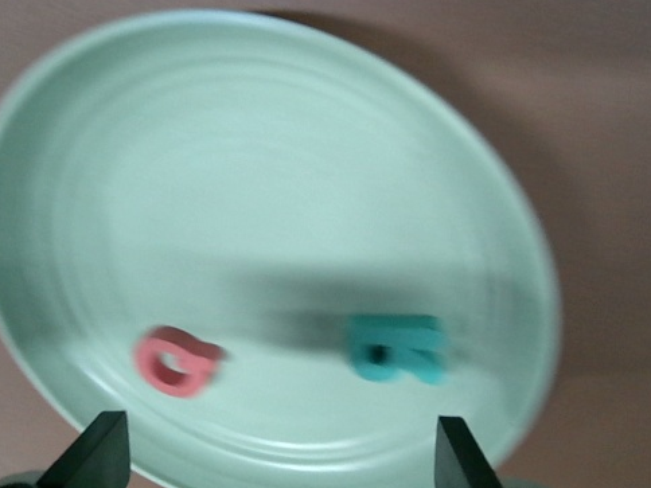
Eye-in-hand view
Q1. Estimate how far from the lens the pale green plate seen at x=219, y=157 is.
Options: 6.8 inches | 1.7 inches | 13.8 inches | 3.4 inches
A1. 6.8 inches

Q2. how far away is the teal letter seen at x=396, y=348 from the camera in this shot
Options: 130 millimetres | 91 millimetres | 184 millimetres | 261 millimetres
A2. 184 millimetres

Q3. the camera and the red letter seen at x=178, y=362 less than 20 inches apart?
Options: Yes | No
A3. Yes

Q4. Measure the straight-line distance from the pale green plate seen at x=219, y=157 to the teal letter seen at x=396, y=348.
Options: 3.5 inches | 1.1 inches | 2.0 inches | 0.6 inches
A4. 3.5 inches

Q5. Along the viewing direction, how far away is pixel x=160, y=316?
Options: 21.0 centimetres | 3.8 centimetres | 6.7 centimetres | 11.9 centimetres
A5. 21.0 centimetres

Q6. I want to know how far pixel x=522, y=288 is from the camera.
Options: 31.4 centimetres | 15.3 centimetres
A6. 15.3 centimetres

